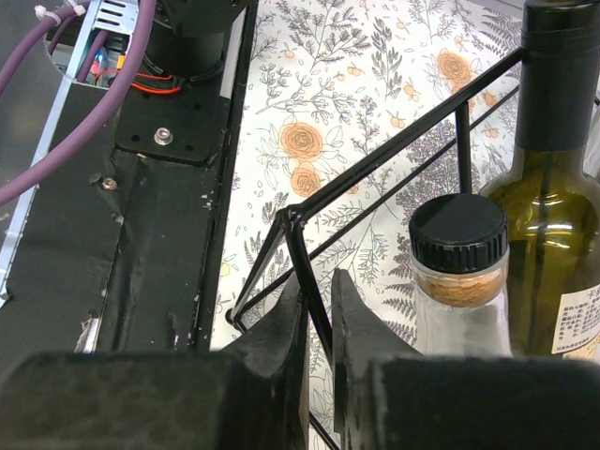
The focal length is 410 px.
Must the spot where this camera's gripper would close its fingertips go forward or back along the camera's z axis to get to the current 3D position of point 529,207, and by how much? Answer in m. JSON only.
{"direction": "forward", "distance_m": 0.021}

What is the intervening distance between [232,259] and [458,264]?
225mm

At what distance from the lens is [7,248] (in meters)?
0.278

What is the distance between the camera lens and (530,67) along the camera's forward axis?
5.78 inches

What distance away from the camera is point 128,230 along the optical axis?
0.301 m

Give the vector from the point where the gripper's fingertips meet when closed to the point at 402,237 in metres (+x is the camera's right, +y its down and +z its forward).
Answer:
(0.084, -0.009, 0.211)

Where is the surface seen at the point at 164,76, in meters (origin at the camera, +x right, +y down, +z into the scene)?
(-0.111, -0.122, 0.340)

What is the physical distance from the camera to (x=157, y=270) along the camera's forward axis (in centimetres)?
29.8

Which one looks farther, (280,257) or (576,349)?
(280,257)

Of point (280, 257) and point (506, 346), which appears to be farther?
point (280, 257)

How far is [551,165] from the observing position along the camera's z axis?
159mm

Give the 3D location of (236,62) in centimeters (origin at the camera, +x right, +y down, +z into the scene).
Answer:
(-5.8, -15.1, 38.1)

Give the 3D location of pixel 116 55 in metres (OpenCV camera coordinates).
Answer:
(-0.156, -0.144, 0.354)

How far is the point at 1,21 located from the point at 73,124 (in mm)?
107

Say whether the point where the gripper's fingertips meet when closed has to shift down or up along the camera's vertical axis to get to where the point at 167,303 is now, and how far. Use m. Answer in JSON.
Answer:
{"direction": "down", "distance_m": 0.035}

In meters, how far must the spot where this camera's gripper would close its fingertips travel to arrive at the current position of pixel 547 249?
0.102

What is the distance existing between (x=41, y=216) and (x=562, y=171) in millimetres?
315

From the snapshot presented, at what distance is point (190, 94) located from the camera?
1.136 ft

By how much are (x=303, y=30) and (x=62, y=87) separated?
227 mm

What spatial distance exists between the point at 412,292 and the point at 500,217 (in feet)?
0.787

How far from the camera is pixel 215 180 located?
1.096 ft

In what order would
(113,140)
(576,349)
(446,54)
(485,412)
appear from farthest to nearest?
(446,54) > (113,140) > (576,349) > (485,412)

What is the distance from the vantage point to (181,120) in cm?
33.6

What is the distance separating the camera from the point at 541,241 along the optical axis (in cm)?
16.9

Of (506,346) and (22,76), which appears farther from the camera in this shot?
(22,76)

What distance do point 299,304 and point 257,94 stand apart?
0.302 metres

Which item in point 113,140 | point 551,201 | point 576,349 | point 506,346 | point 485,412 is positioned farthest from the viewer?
point 113,140
